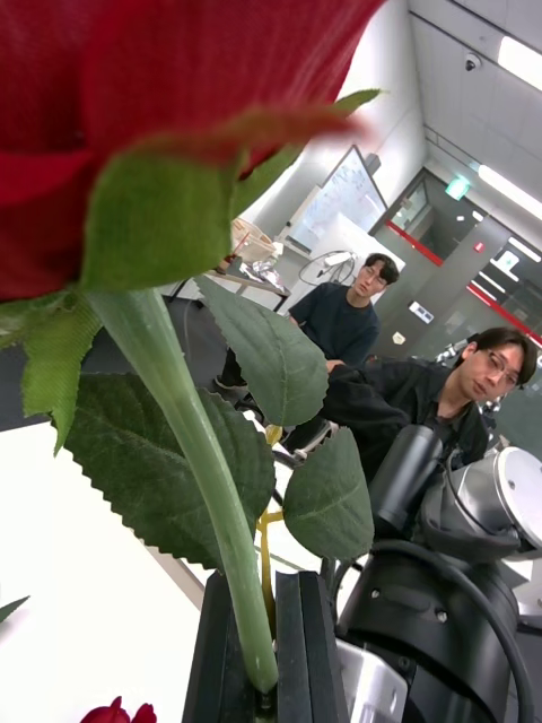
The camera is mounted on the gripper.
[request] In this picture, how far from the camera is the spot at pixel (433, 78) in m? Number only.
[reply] 4.02
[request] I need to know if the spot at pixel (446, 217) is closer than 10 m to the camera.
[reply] Yep
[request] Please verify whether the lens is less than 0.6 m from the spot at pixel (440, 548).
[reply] Yep
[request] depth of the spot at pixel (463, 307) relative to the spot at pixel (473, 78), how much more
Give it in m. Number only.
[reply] 1.25
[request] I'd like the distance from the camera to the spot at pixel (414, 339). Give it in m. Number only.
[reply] 5.02
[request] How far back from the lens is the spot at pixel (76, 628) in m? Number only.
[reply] 0.44
